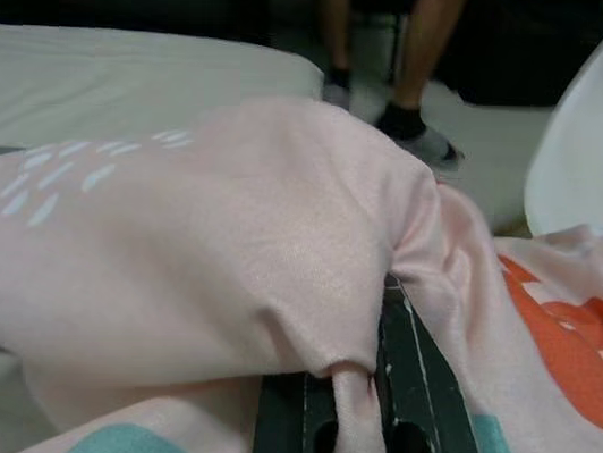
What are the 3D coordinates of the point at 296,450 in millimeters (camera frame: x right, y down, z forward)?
(-1, 31, 64)

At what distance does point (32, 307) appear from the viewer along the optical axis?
102 millimetres

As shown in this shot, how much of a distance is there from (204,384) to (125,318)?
0.020 m

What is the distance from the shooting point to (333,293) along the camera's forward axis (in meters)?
0.073

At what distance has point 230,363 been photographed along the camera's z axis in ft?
0.251

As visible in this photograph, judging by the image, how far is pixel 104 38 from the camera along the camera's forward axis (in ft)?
3.024

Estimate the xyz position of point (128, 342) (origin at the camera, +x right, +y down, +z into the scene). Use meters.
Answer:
(-0.033, 0.022, 0.088)

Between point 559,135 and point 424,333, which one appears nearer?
point 424,333

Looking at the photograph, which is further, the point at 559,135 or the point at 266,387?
the point at 559,135

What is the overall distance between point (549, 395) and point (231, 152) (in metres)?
0.086

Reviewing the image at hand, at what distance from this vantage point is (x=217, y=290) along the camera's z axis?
0.078 meters

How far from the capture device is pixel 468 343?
0.300ft

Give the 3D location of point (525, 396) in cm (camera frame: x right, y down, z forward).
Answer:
(4.2, 3.2, 8.5)

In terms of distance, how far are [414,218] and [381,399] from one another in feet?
0.173

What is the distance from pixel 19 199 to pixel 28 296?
0.155 feet

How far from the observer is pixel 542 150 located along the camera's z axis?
0.697 meters

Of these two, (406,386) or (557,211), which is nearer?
(406,386)

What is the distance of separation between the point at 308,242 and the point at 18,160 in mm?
128

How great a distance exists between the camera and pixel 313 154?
101mm

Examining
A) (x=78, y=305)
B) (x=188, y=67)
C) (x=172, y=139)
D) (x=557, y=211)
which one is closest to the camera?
(x=78, y=305)

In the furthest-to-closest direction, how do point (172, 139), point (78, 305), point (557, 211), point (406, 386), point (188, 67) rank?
point (188, 67), point (557, 211), point (172, 139), point (78, 305), point (406, 386)

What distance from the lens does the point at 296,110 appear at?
120mm

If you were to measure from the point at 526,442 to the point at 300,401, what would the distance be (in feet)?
0.134
